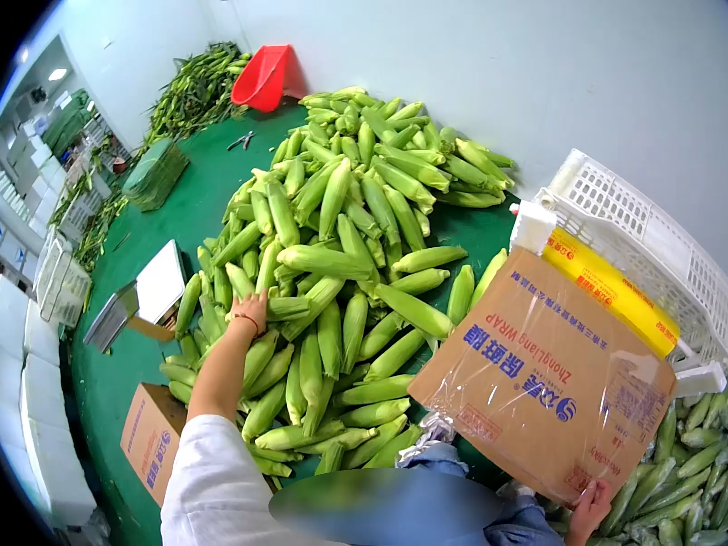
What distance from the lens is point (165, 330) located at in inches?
32.14

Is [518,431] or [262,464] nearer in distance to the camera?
[518,431]

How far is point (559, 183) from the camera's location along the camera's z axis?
37.2cm

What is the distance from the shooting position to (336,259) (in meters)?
0.658

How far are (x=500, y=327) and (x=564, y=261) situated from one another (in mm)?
215

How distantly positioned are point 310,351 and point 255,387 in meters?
0.186

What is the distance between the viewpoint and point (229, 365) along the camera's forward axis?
374 millimetres

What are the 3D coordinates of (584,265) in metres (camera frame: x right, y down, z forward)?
(0.442, -0.015, 0.439)

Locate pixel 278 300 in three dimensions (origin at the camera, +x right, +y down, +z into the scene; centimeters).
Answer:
(-19.6, 6.3, 62.3)

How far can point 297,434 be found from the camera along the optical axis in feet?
1.856

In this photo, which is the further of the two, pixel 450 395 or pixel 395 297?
pixel 395 297

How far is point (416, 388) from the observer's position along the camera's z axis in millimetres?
413

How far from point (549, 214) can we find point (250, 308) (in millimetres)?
607

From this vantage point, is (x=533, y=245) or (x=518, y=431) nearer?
(x=518, y=431)

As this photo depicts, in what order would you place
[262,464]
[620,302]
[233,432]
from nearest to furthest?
1. [233,432]
2. [620,302]
3. [262,464]

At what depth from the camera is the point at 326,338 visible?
0.662 m

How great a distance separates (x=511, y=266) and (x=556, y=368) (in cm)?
20.7

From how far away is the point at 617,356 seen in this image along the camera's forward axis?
0.337m

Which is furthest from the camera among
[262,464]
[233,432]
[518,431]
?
[262,464]

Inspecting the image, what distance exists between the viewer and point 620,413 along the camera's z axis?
0.291m

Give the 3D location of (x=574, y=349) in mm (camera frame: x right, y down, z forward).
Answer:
(357, 134, 370)

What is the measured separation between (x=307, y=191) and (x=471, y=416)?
657 millimetres

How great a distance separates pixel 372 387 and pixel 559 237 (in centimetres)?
54.9
